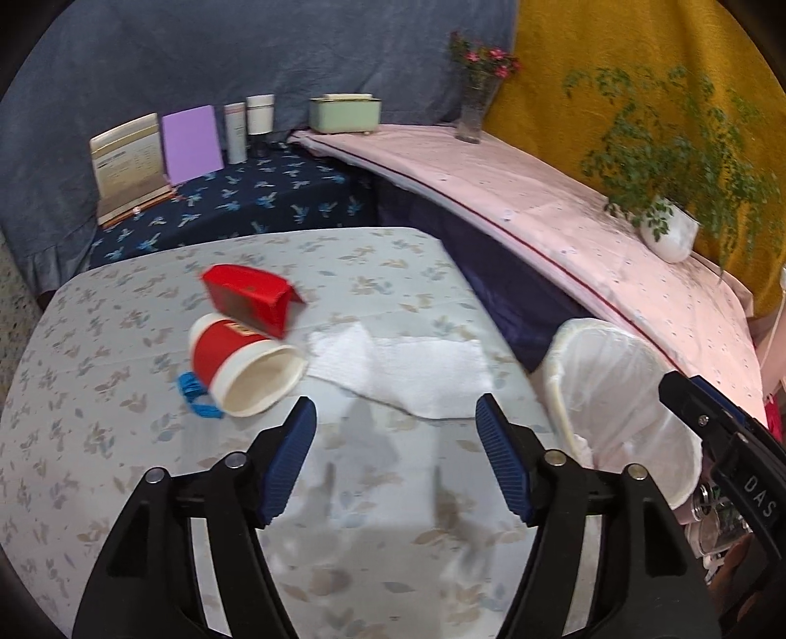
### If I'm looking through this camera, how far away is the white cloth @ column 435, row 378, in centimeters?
It's roughly 24.1 centimeters from the lens.

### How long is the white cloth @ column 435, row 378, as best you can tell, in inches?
Around 6.0 inches long.

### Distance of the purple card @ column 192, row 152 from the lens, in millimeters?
Looks like 591 millimeters.

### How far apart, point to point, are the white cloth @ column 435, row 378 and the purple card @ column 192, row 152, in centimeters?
Looks like 84.3 centimeters.

